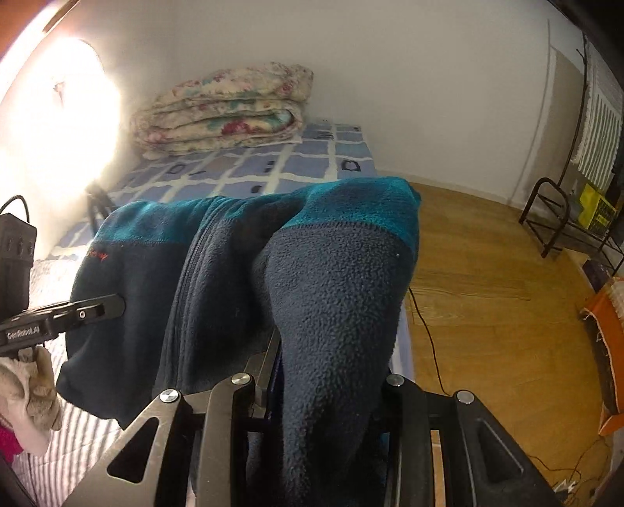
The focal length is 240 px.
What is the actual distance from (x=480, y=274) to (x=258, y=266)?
935mm

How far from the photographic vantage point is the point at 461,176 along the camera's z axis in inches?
46.26

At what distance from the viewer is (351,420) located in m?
0.060

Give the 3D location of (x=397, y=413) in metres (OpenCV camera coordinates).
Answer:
(0.027, 0.048, 0.065)

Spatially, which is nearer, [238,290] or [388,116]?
[238,290]

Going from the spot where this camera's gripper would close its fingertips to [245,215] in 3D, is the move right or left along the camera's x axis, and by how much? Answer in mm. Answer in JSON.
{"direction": "left", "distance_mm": 45}

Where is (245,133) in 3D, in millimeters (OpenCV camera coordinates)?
(-236, -460, 727)

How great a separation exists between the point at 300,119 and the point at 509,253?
1.081 metres

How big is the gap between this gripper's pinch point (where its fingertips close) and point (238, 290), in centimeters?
5.0

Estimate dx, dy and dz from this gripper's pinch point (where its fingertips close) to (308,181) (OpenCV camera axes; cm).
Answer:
(-1.3, -23.8, 42.8)

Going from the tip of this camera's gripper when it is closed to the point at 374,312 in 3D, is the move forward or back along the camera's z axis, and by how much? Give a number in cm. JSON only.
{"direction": "back", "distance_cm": 5.4}

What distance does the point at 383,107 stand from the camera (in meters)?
0.978

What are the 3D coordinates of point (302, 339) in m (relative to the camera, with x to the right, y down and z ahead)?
(-0.003, 0.024, 0.078)

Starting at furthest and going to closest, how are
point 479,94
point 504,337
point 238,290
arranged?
point 479,94 > point 504,337 > point 238,290

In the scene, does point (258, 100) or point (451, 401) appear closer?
point (451, 401)

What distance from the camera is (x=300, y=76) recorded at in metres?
0.648

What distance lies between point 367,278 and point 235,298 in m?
0.082

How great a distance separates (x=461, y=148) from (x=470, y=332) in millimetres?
1036

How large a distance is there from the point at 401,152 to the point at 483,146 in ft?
1.731

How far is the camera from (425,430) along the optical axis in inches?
2.06

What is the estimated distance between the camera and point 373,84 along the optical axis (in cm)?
89.5

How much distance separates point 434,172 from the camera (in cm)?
119.3

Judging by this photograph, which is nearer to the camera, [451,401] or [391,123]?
[451,401]

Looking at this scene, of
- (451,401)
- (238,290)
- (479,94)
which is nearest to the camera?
(451,401)

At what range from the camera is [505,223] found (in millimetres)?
1030

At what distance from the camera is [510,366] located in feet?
1.717
